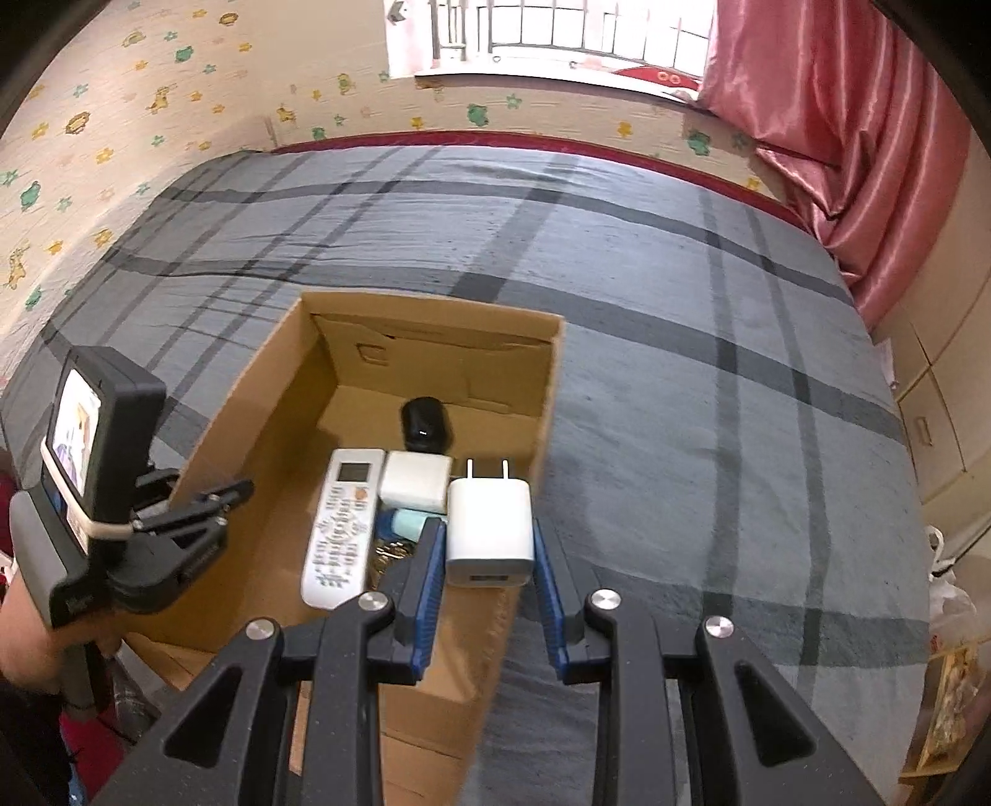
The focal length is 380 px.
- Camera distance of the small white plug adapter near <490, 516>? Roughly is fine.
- Looks like 12 centimeters.
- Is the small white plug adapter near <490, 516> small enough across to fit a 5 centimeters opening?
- yes
